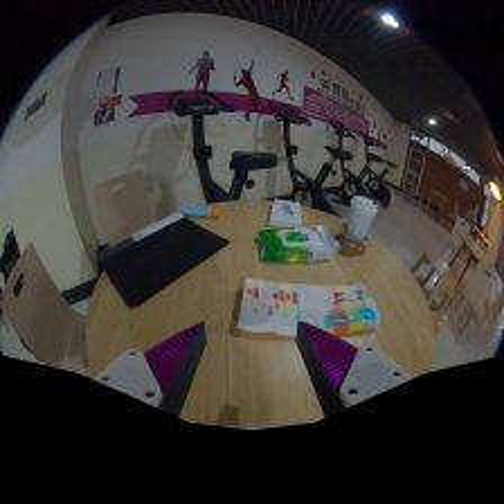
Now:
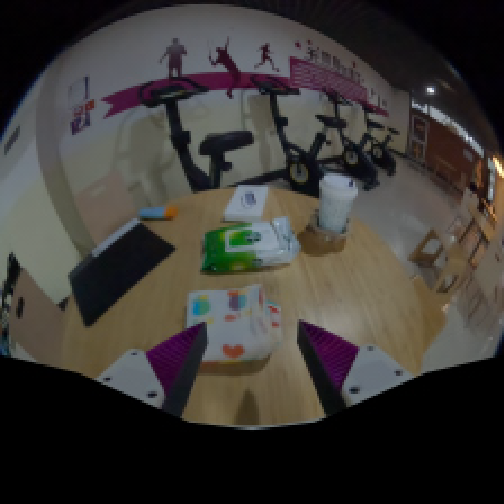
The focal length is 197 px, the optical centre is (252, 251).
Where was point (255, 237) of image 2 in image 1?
[305, 237]
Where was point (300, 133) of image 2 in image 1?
[305, 163]
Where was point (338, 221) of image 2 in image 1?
[363, 231]
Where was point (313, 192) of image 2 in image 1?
hidden
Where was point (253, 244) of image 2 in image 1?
[304, 241]
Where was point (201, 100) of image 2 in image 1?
[221, 118]
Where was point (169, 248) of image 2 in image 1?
[223, 241]
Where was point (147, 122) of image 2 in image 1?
[168, 131]
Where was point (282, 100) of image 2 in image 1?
[294, 128]
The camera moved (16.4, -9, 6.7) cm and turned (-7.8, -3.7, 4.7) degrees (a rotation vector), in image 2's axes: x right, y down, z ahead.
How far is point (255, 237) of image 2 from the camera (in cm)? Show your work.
Same point in image 1: (305, 237)
Lens distortion: small
Without the rotation = (305, 237) rotated by (7.8, 3.7, -4.7) degrees = (318, 204)
Parallax in x = 318 - 255 = 63 px
Pixels from centre = 318 - 252 = 66 px
Depth = (focal length × move right - pixels from centre × move ahead) / parallax = (197 × 16.4 - 66 × 6.7) / 63 = (3230.8 - 442.2) / 63 = 2788.6 / 63 = 44.3 cm
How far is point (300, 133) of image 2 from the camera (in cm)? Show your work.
Same point in image 1: (305, 163)
Lens distortion: too large to triangulate
Estimated depth ≈ 248.6 cm
